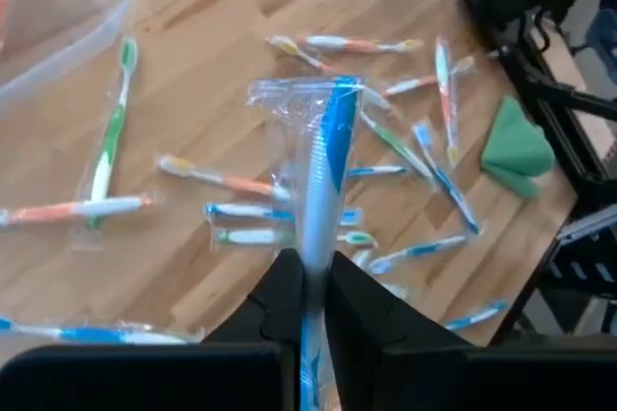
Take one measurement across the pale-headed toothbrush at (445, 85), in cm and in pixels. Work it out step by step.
Actual size: about 19.4 cm
Edge pixels: (439, 36), (456, 162)
Size in the image = sqrt((456 - 439)^2 + (162 - 36)^2) = 127 px
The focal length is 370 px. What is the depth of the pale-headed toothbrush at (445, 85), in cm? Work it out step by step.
Distance from the camera = focal length * actual size / size in the image = 370 * 19.4 / 127 = 56.5 cm
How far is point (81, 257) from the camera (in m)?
0.340
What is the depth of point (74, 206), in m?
0.337
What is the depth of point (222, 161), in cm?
40.3
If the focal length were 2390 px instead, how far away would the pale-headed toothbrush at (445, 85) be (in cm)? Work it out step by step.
Distance from the camera = focal length * actual size / size in the image = 2390 * 19.4 / 127 = 365.1 cm
